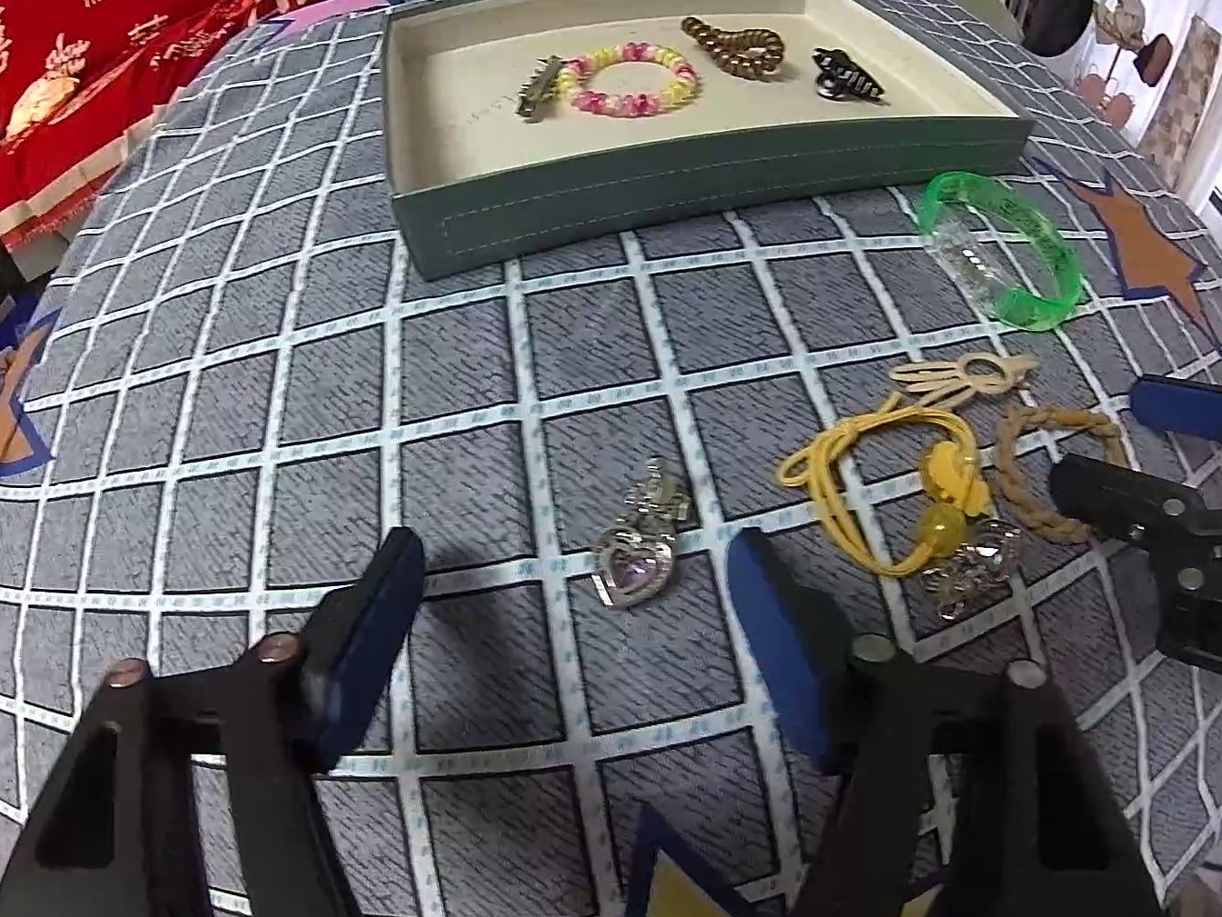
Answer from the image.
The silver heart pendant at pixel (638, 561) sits 12.2 cm from the camera.
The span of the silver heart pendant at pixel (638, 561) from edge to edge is 1.5 cm.
